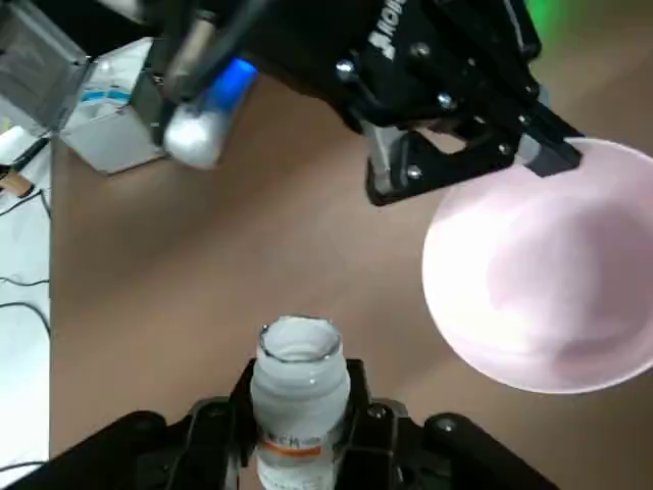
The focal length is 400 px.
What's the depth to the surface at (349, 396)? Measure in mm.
around 120 mm
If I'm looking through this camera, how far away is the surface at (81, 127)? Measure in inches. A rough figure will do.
around 27 in
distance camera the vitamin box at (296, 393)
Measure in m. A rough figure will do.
around 0.12 m
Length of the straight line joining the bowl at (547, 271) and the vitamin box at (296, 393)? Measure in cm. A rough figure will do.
around 22 cm
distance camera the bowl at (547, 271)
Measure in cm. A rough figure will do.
around 26 cm
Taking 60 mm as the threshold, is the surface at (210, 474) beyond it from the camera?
yep
